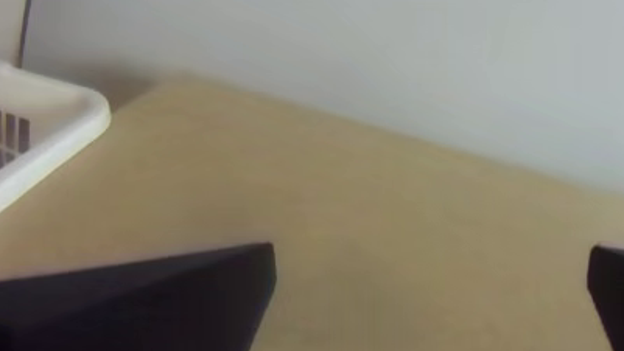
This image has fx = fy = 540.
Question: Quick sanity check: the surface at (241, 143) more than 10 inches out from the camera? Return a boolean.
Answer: true

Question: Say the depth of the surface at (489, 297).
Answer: 13 inches, roughly.

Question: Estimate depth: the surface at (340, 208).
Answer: It's about 16 inches away.

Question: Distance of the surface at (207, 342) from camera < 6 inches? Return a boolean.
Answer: true

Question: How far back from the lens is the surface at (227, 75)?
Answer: 28 inches.

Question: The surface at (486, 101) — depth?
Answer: Maybe 26 inches.

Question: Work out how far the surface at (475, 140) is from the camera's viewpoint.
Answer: Roughly 27 inches.

